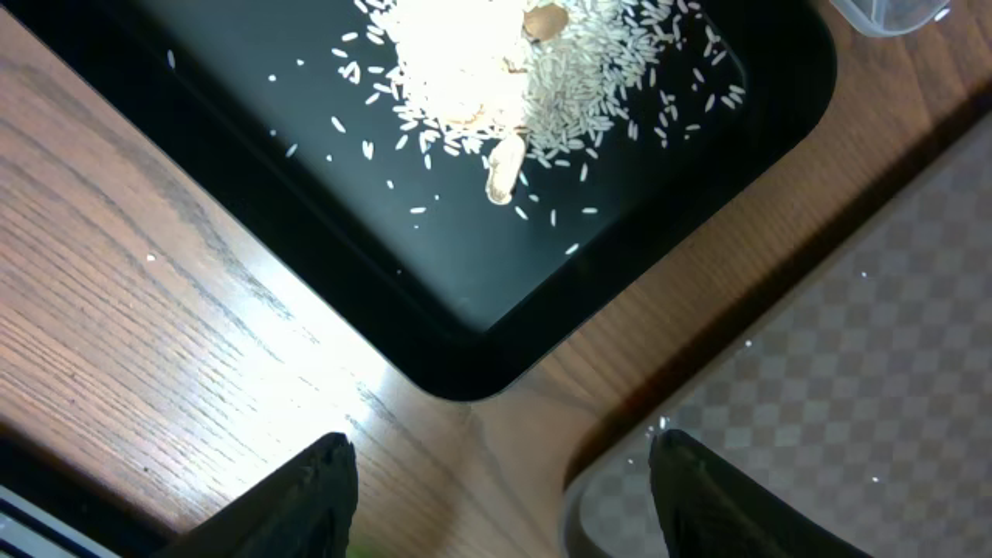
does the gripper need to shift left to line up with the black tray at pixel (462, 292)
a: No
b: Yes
b
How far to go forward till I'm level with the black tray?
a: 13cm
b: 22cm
a
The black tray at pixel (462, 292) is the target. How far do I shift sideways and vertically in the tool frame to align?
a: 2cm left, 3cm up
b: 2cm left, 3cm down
b
